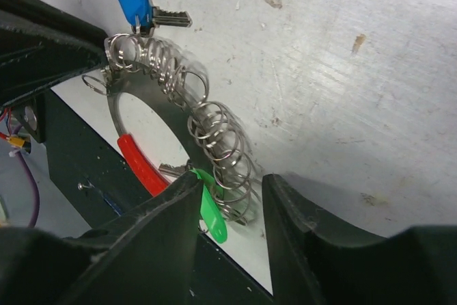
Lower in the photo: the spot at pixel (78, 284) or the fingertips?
the spot at pixel (78, 284)
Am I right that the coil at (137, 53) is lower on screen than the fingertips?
no
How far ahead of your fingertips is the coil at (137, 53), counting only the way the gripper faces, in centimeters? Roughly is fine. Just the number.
9
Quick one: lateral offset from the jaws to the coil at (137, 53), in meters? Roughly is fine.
left by 0.06
